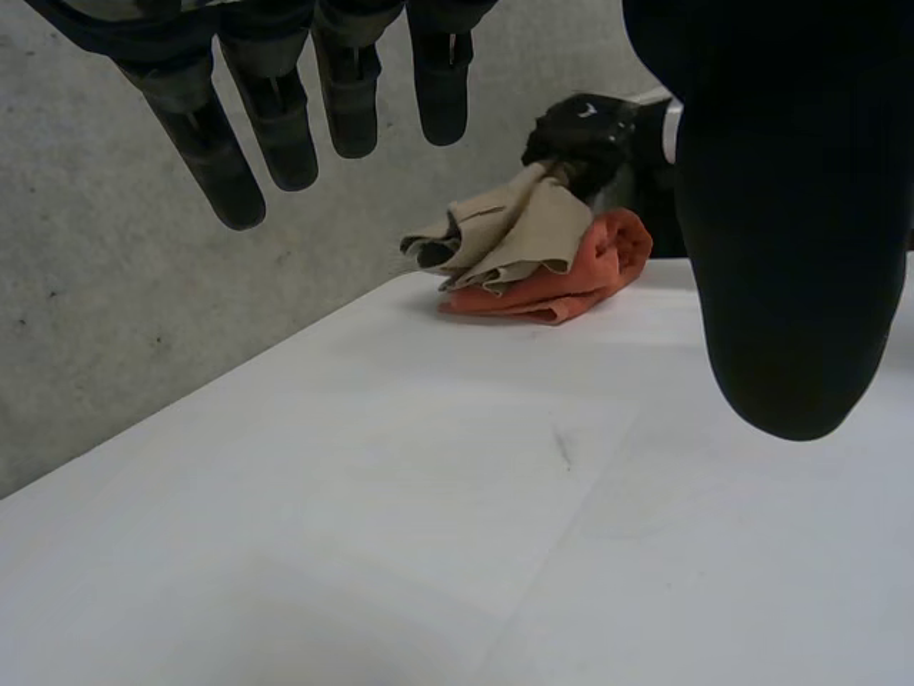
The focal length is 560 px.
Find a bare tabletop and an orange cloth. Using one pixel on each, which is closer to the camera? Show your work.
Bare tabletop: at (357, 500), depth ≈ 40.4 cm
Orange cloth: at (571, 279), depth ≈ 58.5 cm
Compare the depths: 40.4 < 58.5
Closer to the camera: bare tabletop
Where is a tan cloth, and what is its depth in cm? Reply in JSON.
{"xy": [521, 227], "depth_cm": 59.3}
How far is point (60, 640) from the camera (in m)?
0.343
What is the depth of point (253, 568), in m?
0.362
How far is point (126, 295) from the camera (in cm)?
63.6
